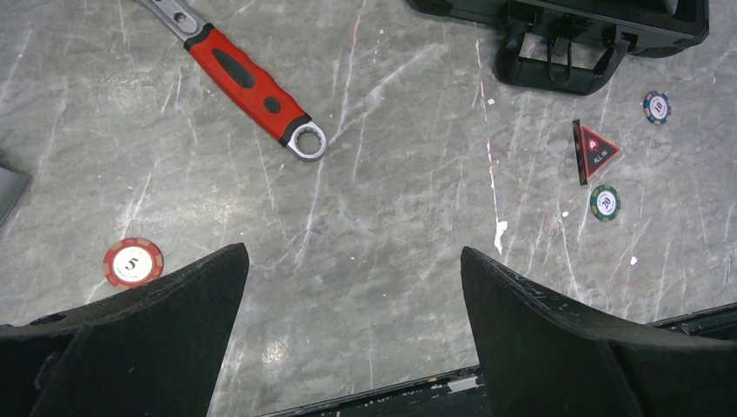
Query: Between the red triangular token at (594, 150) and the tabletop at (391, 217), which is at greater depth?
Result: the red triangular token
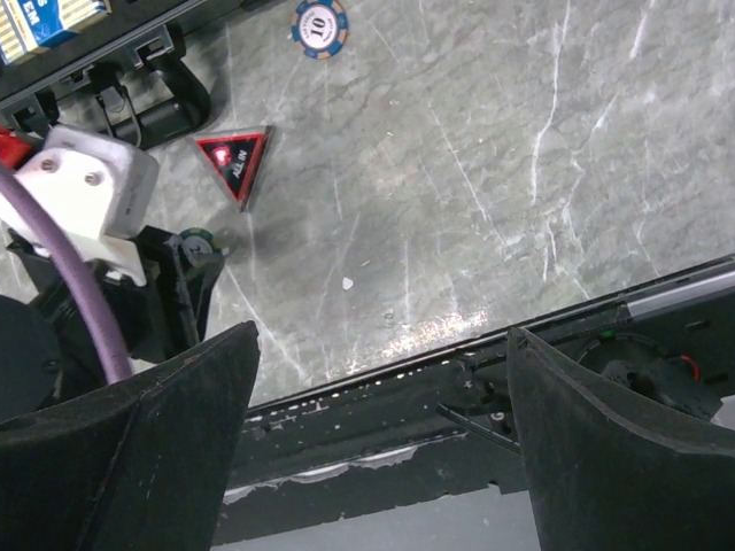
Query: Between the blue chip at (318, 26) and the spot at pixel (296, 316), which is at greater depth?
Result: the spot at pixel (296, 316)
